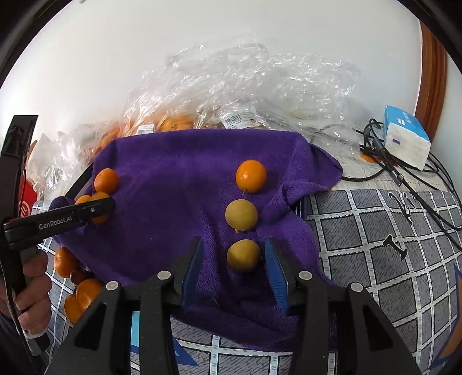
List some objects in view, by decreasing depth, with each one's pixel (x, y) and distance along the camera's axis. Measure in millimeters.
1. clear plastic bag: [200, 87], 275 mm
2. orange fruit: [106, 181], 201 mm
3. purple towel: [175, 187], 201 mm
4. orange fruit: [251, 174], 167 mm

